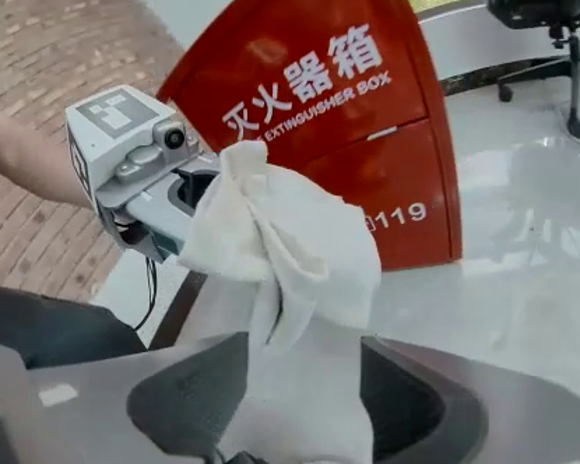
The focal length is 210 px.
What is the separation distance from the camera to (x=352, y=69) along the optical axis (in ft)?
0.633

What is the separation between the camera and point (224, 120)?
29.3 centimetres

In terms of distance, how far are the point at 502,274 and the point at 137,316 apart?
3.582 ft

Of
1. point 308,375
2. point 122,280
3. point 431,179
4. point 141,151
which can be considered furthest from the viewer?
point 122,280

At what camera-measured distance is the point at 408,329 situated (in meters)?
0.343

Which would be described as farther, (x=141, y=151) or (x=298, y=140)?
(x=298, y=140)

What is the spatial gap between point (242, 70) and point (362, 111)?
158 millimetres

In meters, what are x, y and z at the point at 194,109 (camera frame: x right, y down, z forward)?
(-0.148, -0.187, 0.288)

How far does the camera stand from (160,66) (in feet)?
2.972

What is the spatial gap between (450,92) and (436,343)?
1173 mm

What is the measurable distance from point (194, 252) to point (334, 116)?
9.30 inches

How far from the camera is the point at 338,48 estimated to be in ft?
0.590

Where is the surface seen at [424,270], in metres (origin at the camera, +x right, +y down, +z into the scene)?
(0.287, 0.083, 0.400)

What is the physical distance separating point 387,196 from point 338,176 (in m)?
0.082

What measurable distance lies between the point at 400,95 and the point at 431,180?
0.128 m

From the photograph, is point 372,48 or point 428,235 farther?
point 428,235

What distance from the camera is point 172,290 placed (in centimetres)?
81.8

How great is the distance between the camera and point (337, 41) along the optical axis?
6.88 inches

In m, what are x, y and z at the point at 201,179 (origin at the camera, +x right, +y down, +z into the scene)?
(-0.073, -0.043, 0.169)

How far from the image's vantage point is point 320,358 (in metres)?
0.401

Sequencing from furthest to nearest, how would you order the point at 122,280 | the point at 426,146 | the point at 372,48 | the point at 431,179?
1. the point at 122,280
2. the point at 431,179
3. the point at 426,146
4. the point at 372,48

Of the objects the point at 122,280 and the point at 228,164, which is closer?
the point at 228,164

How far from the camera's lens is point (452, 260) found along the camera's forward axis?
1.187 ft
